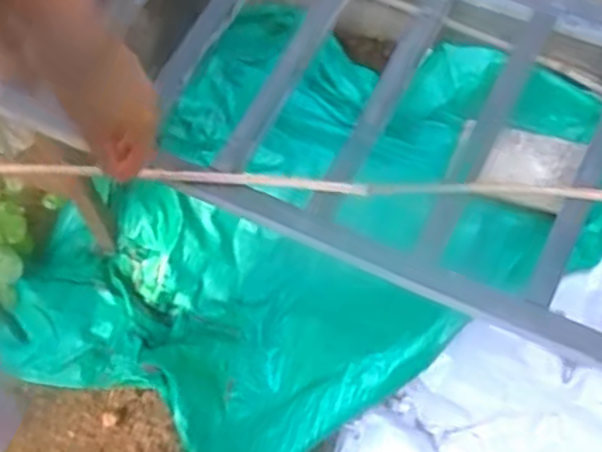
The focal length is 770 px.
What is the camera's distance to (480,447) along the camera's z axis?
47.23 inches

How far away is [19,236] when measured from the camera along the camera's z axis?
1.350 meters

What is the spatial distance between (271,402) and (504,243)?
0.427 m

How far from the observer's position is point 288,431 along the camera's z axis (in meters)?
1.129

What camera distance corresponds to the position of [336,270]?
1253 millimetres

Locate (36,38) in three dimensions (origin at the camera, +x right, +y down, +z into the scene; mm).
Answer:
(-188, -130, 559)

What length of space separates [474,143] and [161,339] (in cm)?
59.2

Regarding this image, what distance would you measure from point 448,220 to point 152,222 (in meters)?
0.513

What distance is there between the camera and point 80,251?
1403 millimetres

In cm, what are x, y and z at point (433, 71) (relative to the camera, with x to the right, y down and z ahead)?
(19.5, -22.4, 119.4)

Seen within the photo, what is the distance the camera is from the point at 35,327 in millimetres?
1290

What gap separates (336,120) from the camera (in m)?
1.289

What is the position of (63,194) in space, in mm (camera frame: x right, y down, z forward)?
(-414, -51, 1336)

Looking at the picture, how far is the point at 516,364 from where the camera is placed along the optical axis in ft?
3.614

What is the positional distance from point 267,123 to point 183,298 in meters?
0.434

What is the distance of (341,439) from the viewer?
1.226 m
